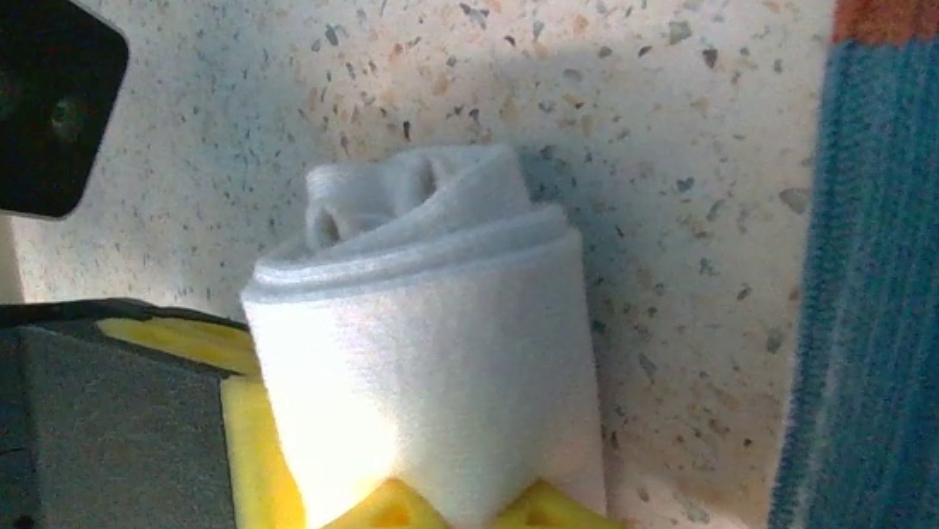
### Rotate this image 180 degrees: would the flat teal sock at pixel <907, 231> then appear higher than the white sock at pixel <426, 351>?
no

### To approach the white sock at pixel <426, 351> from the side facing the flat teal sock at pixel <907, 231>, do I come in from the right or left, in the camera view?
right

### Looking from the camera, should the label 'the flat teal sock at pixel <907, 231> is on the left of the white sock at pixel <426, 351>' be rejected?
yes

